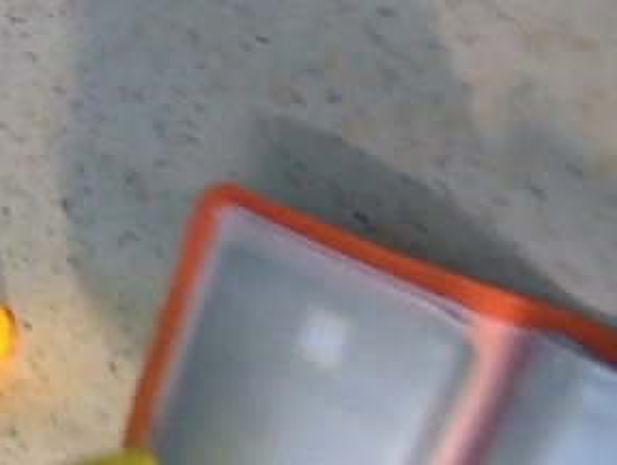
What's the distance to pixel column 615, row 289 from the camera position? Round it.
Around 6in.

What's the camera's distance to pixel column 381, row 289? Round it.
Around 6in.

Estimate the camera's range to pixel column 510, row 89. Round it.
Around 7in.

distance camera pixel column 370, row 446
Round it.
Around 6in.

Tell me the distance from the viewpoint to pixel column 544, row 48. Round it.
Around 6in.

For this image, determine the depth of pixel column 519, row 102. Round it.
Around 7in.

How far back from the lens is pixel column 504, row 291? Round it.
Around 7in.

